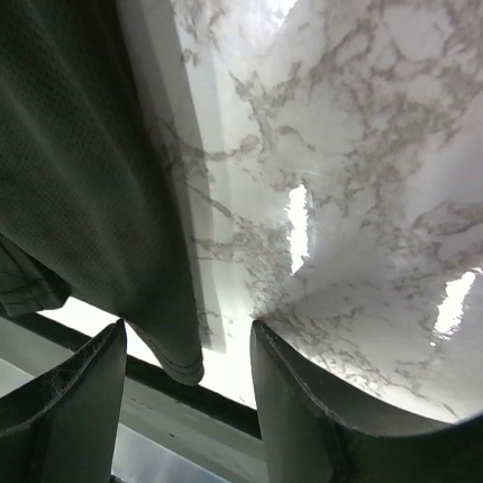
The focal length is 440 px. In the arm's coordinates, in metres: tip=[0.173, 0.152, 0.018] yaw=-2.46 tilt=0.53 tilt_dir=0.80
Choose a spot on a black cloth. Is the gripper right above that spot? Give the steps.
Black cloth: at (7, 103)
Spot straight below the gripper: (190, 327)
Offset right in the image ≈ -0.049 m
Offset up in the image ≈ 0.071 m
Image right, in the arm's axes = (cos(yaw), sin(yaw)) = (cos(-2.46), sin(-2.46)) = (-0.777, -0.630)
Image up, in the arm's axes = (-sin(yaw), cos(yaw)) = (0.630, -0.777)
Move = offset right × image right + offset up × image up = -0.049 × (-0.777, -0.630) + 0.071 × (0.630, -0.777) = (0.083, -0.024) m
Target = tip + move = (0.173, 0.152) + (0.083, -0.024) = (0.256, 0.128) m
Length of the move = √(0.083² + (-0.024)²) = 0.086 m
Lined up (within 0.02 m)? 0.086 ≥ 0.02, so no
